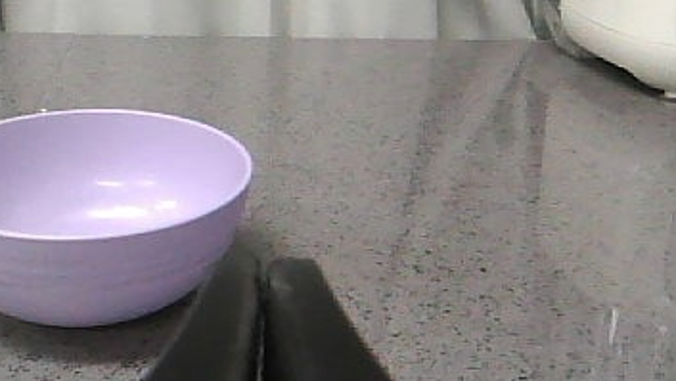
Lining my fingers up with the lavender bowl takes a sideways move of 8.6 centimetres to the left.
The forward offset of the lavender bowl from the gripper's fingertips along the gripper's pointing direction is 28.6 centimetres.
